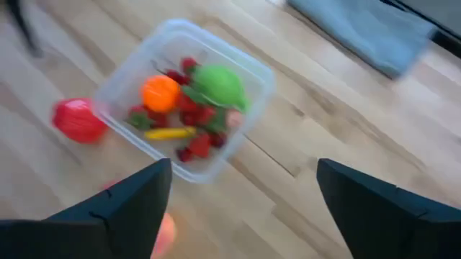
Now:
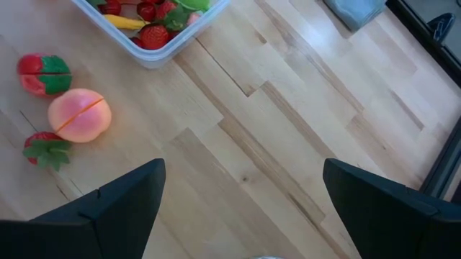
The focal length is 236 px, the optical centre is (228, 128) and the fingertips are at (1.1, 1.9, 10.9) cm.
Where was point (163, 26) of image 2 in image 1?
[206, 132]
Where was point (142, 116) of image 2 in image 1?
[202, 219]
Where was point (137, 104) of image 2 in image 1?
[196, 209]
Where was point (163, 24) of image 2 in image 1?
[206, 129]
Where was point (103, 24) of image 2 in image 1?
[156, 158]
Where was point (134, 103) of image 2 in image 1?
[194, 208]
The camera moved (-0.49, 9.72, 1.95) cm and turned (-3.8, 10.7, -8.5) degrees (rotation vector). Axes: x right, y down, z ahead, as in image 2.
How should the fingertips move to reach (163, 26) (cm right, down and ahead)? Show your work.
Match in image 1: (206, 132)
Lens distortion: small
Corrected for the turn = (206, 132) rotated by (3.8, -10.7, 8.5) degrees = (161, 109)
Parallax in y = 109 - 26 = 83 px
Pixels from centre = 109 - 128 = -19 px
Depth = (focal length * move down - pixels from centre * move ahead) / parallax = (236 * 9.72 - (-19) * 1.95) / 83 = (2293.92 - (-37.05)) / 83 = 2330.97 / 83 = 28.1 cm
Right of the camera: about -7.9 cm
Down from the camera: about -12.3 cm
Offset = (right, down, depth) - fingertips = (-7.9, -12.3, 28.1) - (1.1, 1.9, 10.9) = (-9.0, -14.2, 17.2) cm
Is that point where the fingertips would close? no
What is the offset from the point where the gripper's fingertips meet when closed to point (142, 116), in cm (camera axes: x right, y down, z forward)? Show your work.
Match in image 1: (202, 219)
Lens distortion: small
Corrected for the turn = (202, 219) rotated by (3.8, -10.7, 8.5) degrees = (145, 197)
Parallax in y = 197 - 116 = 81 px
Pixels from centre = 197 - 128 = 69 px
Depth = (focal length * move down - pixels from centre * move ahead) / parallax = (236 * 9.72 - 69 * 1.95) / 81 = (2293.92 - 134.55) / 81 = 2159.37 / 81 = 26.7 cm
Right of the camera = (x - centre x) * depth / focal length = (142 - 228) * 26.7 / 236 = -9.7 cm
Down from the camera = (y - centre y) * depth / focal length = (116 - 128) * 26.7 / 236 = -1.4 cm
Offset = (right, down, depth) - fingertips = (-9.7, -1.4, 26.7) - (1.1, 1.9, 10.9) = (-10.8, -3.3, 15.8) cm
Is that point where the fingertips would close? no
